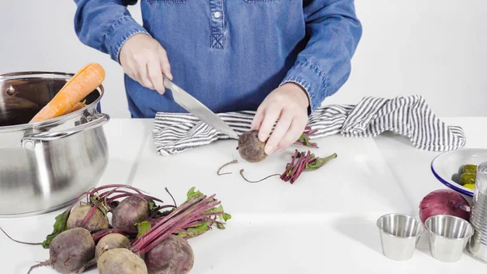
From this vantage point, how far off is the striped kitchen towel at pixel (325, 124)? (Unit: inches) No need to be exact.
The camera is 59 inches from the striped kitchen towel at pixel (325, 124).
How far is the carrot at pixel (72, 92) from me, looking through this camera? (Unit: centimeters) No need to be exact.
That's 124 centimeters.
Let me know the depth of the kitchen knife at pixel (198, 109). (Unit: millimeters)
Close to 1424 millimeters.
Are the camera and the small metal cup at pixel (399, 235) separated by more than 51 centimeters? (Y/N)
Y.
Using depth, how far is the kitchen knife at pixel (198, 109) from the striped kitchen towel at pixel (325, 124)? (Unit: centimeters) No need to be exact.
I'd say 25 centimeters.
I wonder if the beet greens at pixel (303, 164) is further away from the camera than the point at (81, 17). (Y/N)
N.
